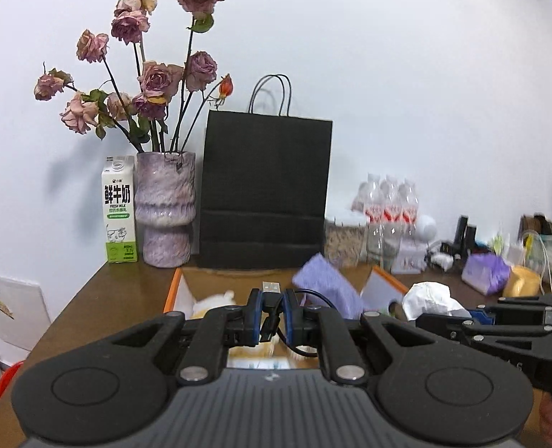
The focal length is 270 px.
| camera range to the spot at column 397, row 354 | 62 millimeters. |
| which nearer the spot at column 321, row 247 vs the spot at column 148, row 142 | The spot at column 148, row 142. |
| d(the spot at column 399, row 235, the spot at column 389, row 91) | 398 millimeters. |
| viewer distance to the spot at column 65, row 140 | 519 millimeters. |
